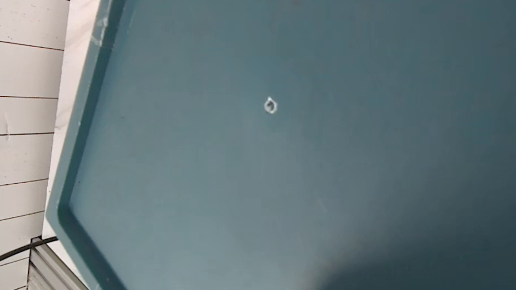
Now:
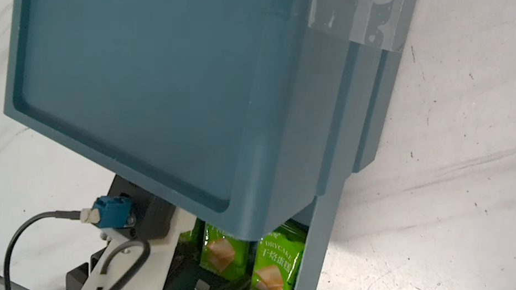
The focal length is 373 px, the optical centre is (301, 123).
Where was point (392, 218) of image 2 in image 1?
out of view
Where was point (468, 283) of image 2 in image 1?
out of view
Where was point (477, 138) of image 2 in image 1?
out of view
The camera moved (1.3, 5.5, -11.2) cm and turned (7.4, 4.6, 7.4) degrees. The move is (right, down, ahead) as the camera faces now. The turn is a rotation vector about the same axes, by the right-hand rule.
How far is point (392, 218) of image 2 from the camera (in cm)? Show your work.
Same point in image 1: out of view, so can't triangulate
Depth by eye ~ 38.7 cm
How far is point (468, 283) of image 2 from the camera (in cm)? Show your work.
Same point in image 1: out of view, so can't triangulate
Depth by eye ~ 35.3 cm
